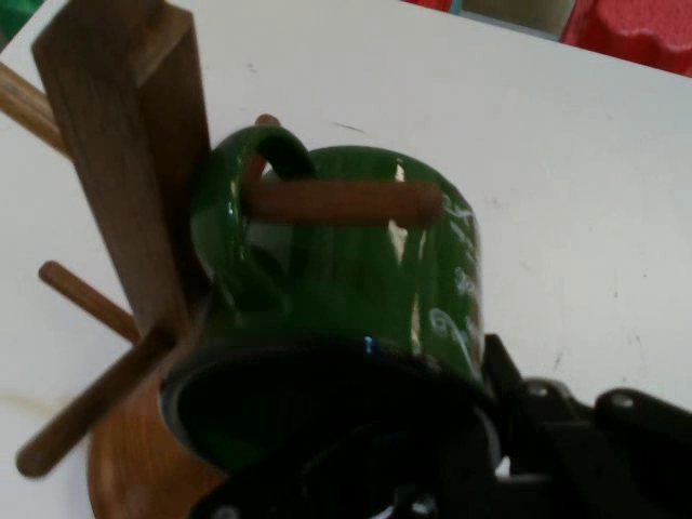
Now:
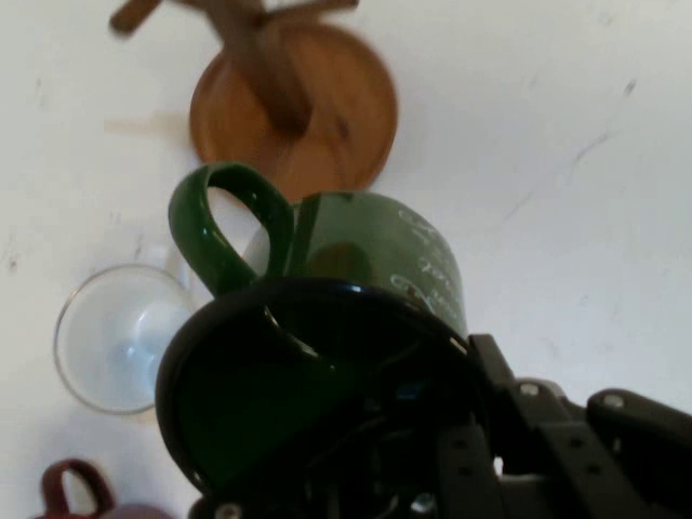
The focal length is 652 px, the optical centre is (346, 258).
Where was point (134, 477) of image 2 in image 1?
out of view
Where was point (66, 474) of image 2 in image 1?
out of view
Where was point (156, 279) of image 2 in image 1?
out of view
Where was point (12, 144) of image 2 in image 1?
out of view
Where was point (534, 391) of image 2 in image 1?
on the gripper
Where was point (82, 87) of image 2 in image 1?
out of view
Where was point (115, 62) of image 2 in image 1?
[34, 323]
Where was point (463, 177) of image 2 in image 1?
out of view
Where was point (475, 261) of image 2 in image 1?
out of view
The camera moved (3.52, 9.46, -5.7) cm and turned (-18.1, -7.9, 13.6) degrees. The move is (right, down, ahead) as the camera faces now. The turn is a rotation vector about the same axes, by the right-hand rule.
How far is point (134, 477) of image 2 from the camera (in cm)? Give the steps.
In image 1: out of view, so can't triangulate
Depth by eye ≈ 43.4 cm
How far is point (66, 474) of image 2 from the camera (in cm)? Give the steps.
In image 1: out of view, so can't triangulate
Depth by eye ≈ 43.2 cm
